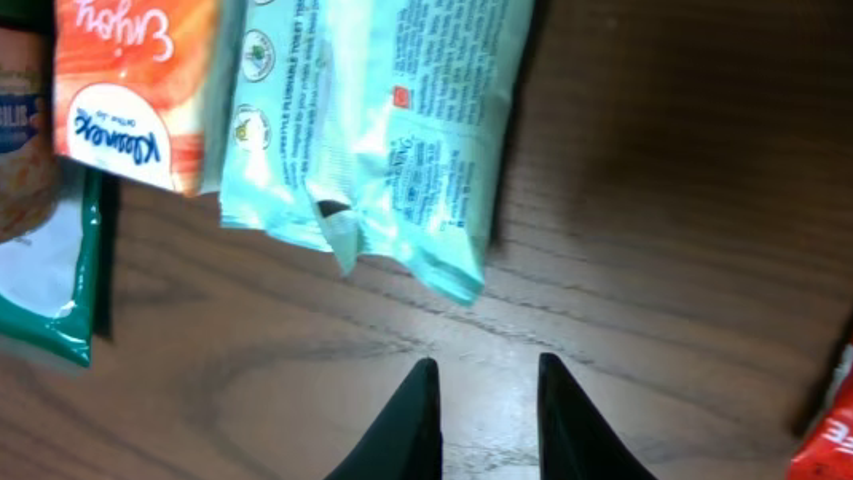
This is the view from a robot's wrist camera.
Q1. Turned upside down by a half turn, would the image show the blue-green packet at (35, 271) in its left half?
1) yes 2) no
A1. 2

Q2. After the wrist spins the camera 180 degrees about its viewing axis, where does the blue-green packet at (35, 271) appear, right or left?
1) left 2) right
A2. 2

